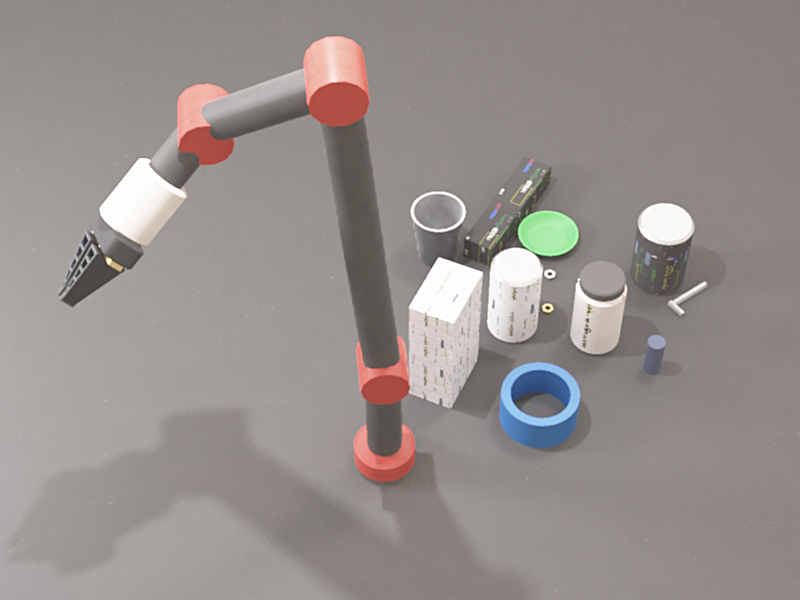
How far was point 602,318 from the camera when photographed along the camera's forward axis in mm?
2034

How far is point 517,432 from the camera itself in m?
1.995

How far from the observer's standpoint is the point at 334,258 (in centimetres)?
220.8

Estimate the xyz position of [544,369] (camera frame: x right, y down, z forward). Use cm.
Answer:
(18.4, 8.8, 202.3)

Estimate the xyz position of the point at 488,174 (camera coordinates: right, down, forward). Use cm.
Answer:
(12.9, -18.2, 231.1)

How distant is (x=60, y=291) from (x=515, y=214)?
29.01 inches

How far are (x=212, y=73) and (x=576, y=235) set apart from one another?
64.1cm

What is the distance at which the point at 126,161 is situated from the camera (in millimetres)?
2331

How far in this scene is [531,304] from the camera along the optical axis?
2.056 m

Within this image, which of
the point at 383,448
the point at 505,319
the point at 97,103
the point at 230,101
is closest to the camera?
the point at 230,101

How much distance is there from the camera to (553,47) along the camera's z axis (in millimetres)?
2488

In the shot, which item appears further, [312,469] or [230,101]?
[312,469]

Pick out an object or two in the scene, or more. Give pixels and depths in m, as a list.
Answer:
- can (514, 295): 2.032 m

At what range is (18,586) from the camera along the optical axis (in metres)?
1.880

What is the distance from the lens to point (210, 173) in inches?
91.12

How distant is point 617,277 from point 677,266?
0.136 meters

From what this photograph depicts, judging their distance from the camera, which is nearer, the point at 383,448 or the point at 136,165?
the point at 136,165

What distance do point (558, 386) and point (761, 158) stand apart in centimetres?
54.4
